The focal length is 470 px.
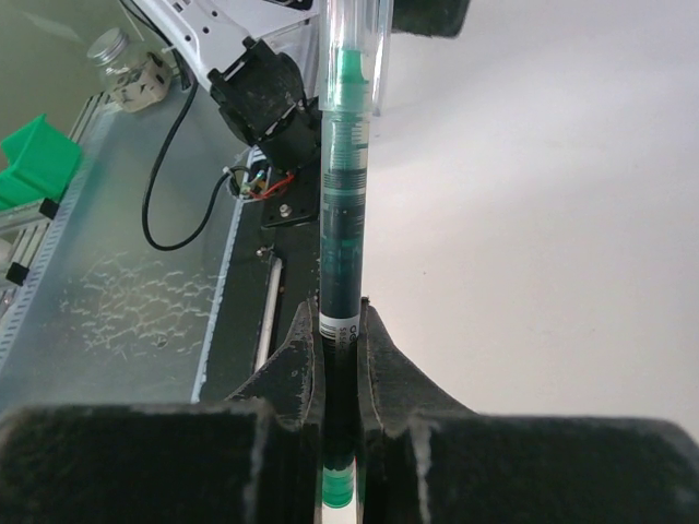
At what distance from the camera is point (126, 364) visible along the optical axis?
52.0 centimetres

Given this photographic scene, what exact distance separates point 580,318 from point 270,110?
34.2 cm

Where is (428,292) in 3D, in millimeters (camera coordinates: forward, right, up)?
(420, 70, -27)

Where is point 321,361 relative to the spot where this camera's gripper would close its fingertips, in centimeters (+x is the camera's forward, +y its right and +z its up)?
(-5.0, -0.4, -0.4)

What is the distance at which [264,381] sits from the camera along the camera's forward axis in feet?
0.28

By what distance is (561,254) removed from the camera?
38.8 centimetres

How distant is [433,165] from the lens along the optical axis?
493 mm

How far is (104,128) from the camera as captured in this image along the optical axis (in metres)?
0.85

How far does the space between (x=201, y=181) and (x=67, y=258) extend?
0.779 feet

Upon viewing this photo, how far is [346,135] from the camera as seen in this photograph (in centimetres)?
9.3

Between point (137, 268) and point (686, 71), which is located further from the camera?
point (137, 268)

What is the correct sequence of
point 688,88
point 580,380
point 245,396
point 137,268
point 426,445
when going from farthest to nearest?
point 137,268, point 688,88, point 580,380, point 245,396, point 426,445

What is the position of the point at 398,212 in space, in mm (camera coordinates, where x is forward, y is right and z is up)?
(480, 49, 51)

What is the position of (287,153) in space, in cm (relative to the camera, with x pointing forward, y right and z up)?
(53.4, -7.0, 12.3)

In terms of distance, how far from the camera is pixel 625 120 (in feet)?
1.40

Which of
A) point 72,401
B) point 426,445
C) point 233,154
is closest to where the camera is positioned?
point 426,445

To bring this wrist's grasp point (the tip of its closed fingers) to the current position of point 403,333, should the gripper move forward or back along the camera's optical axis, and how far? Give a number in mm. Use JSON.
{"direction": "forward", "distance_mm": 260}

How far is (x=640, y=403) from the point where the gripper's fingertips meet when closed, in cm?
26.8

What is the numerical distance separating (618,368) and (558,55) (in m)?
0.34

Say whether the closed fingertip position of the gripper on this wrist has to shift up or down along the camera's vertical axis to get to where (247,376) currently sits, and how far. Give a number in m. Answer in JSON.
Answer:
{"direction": "down", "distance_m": 0.091}

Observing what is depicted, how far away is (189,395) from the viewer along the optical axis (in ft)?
1.52

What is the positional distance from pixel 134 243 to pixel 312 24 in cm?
42.9

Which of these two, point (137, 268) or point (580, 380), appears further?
point (137, 268)

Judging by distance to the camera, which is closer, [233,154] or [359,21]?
[359,21]

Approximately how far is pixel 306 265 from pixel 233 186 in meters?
0.18

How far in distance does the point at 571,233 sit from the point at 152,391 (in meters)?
0.43

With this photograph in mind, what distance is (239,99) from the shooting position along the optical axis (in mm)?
460
